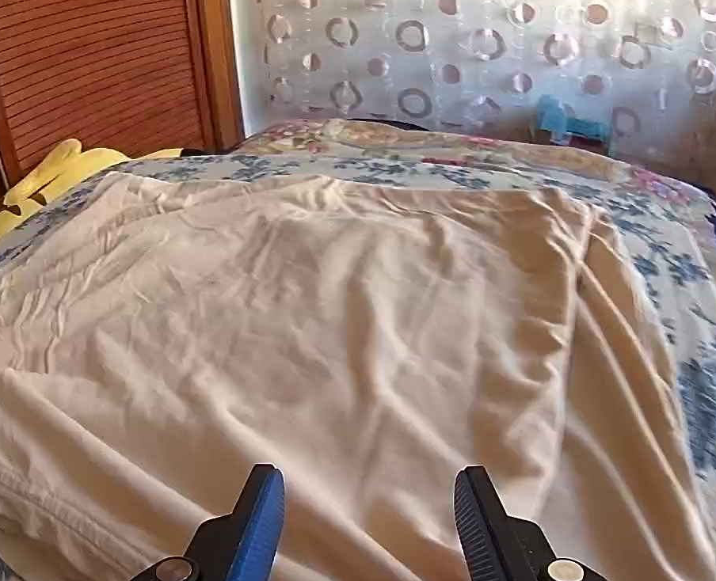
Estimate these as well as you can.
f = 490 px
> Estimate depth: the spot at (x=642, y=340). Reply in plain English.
Along the camera's viewing axis, the spot at (x=642, y=340) is 23.9 centimeters out.
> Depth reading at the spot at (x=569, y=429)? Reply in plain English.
Measured from the camera, the spot at (x=569, y=429) is 20.0 centimeters away.
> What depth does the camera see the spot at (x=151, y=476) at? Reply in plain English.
The spot at (x=151, y=476) has a depth from the camera of 18.6 centimeters.
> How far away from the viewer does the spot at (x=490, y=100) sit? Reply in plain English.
The range from the camera to the spot at (x=490, y=100) is 198.2 centimeters.
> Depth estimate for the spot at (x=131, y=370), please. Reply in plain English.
The distance between the camera and the spot at (x=131, y=370) comes out to 24.9 centimeters.
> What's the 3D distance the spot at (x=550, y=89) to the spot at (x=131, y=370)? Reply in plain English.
From the spot at (x=550, y=89) to the spot at (x=131, y=370) it is 207.8 centimeters.
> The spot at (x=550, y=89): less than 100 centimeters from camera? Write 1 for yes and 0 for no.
0
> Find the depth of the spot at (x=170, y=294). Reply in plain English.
From the lens, the spot at (x=170, y=294) is about 30.9 centimeters away.
